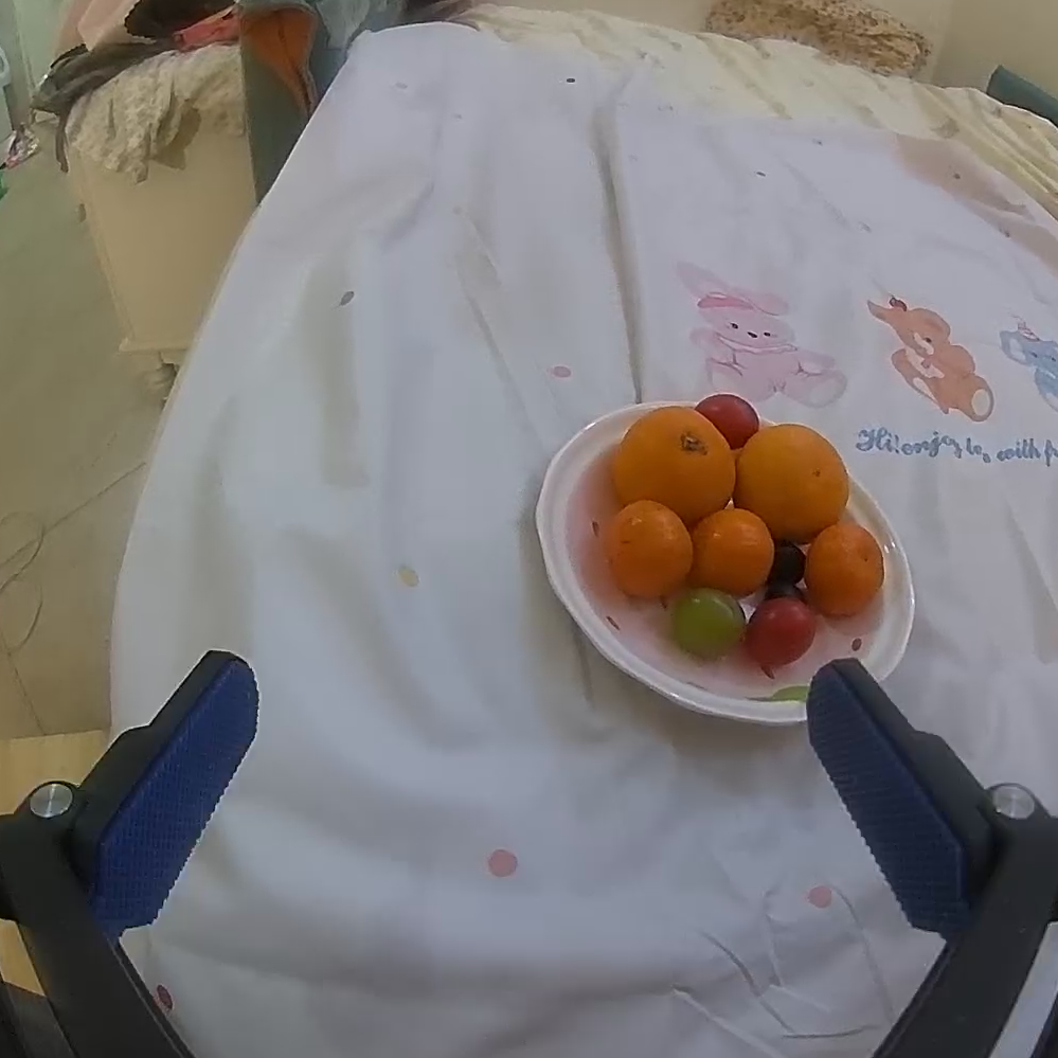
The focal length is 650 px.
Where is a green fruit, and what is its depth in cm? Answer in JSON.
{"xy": [705, 614], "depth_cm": 27.1}
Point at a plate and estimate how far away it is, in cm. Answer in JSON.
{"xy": [576, 499], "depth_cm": 32.0}
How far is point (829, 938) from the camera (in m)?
0.19
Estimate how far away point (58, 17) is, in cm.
130.9
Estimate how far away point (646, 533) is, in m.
0.28
